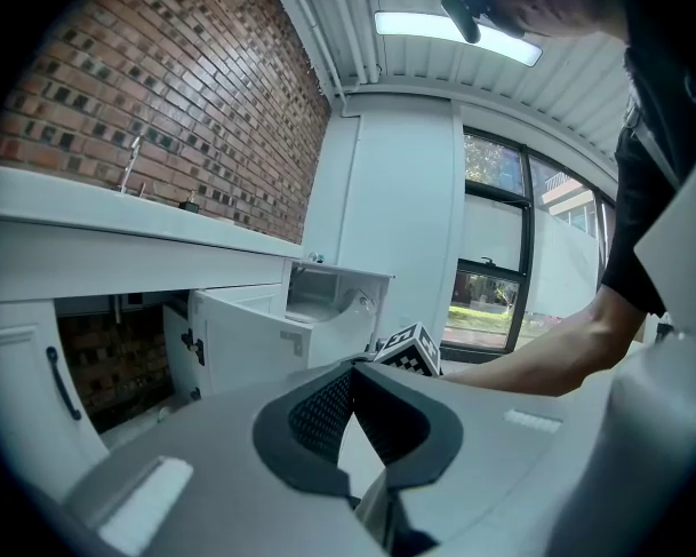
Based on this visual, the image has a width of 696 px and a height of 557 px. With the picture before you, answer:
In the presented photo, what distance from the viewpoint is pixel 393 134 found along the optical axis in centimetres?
136.4

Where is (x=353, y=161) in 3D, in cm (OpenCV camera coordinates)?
(4.9, -110.8, 145.1)

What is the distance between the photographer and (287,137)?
1043 mm

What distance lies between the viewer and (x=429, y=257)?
4.341 feet

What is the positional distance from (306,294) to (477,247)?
1753 millimetres

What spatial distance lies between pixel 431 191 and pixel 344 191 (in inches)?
30.50

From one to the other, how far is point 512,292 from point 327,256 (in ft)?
6.601

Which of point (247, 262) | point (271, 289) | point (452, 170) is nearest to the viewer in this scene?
point (247, 262)

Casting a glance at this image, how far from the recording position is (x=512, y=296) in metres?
1.441

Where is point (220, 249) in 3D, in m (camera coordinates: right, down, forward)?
(-0.286, -0.064, 0.334)

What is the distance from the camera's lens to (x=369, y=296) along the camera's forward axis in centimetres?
105.1

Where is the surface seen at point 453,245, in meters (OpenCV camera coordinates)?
(0.864, -0.274, 1.268)

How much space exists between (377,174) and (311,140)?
710 mm

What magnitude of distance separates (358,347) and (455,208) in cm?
134.1

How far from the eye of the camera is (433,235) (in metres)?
1.310

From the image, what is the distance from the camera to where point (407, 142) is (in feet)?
4.389

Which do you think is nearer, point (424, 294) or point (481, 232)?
point (424, 294)

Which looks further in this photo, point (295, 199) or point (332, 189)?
point (332, 189)

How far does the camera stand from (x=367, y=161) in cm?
142.6

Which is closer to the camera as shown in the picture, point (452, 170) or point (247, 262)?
point (247, 262)

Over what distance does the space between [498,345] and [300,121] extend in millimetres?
2969

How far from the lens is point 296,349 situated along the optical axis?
9.78 inches

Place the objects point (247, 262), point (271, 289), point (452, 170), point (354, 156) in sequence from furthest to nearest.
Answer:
point (354, 156), point (452, 170), point (271, 289), point (247, 262)
